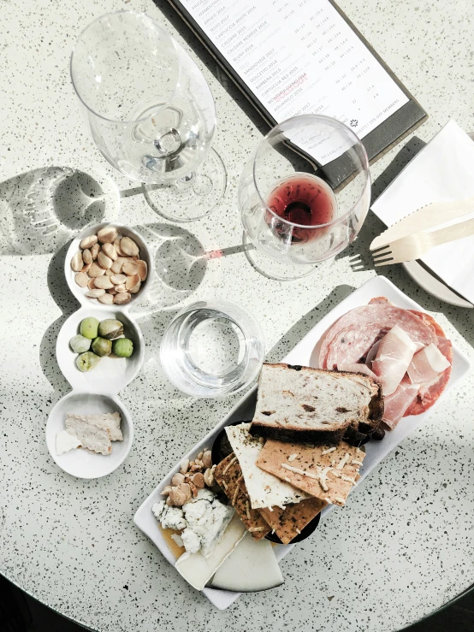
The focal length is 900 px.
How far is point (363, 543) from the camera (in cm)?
78.7
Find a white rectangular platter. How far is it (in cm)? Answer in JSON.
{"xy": [246, 412], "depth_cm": 76.5}
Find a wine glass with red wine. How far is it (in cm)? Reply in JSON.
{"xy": [303, 195], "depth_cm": 74.9}
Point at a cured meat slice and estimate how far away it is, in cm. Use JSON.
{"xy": [369, 333], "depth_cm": 76.9}
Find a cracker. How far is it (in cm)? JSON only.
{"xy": [314, 468], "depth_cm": 73.0}
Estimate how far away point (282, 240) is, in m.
0.71
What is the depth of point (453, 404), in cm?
79.3
